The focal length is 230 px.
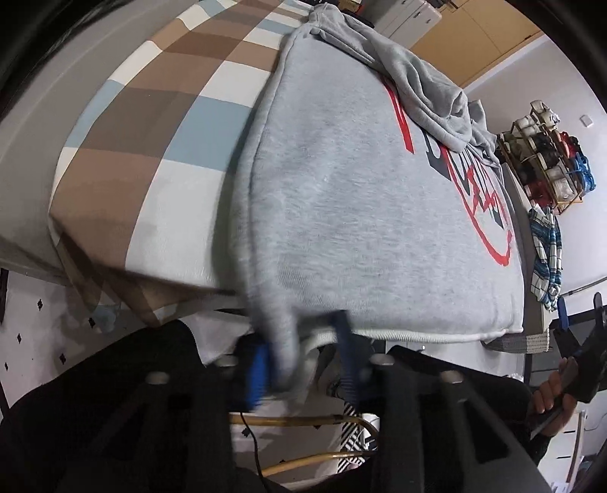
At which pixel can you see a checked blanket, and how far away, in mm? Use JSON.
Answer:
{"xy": [151, 125], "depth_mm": 109}

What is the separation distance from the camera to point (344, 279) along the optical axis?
0.13m

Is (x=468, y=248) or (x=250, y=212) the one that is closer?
(x=250, y=212)

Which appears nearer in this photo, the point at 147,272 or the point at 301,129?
the point at 147,272

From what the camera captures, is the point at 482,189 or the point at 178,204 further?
the point at 482,189

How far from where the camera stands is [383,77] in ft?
0.86

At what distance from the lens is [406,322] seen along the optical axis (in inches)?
5.97

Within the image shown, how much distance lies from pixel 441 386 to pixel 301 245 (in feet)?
0.32

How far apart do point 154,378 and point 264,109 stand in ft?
0.56

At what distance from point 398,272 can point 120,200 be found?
0.589 ft

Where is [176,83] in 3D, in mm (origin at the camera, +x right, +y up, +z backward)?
(-98, 138, -123)

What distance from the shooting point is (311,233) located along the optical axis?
132 mm

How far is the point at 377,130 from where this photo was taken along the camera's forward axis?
0.20m

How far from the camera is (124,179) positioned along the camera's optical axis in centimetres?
9.6

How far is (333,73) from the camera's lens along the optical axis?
0.664 ft

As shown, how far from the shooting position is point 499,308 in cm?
23.7

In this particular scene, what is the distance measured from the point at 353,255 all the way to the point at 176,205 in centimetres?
10.5

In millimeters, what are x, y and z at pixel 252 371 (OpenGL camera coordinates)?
(-18, -41, -79)
